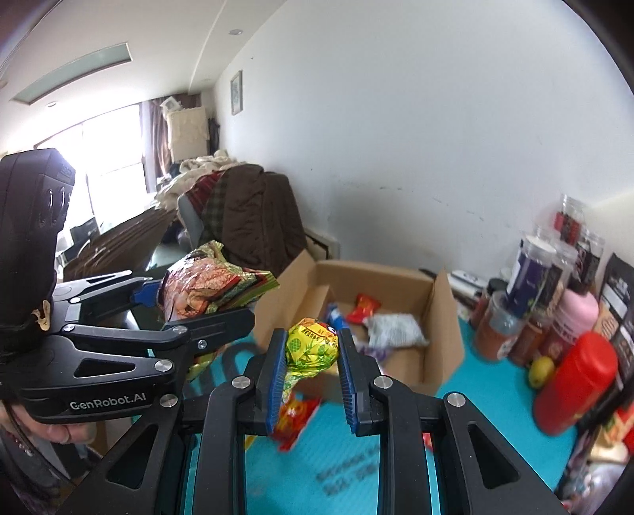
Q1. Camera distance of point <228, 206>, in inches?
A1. Around 31.2 inches.

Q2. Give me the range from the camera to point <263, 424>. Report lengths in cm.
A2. The depth is 6.4 centimeters.

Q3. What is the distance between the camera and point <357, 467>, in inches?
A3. Looks like 8.5 inches.

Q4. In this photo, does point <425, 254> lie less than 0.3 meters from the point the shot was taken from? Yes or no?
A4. no

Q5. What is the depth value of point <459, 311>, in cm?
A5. Somewhere near 46.6 centimeters.

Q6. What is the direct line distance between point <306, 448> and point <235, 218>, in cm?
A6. Roughly 74.0 centimeters in a straight line.

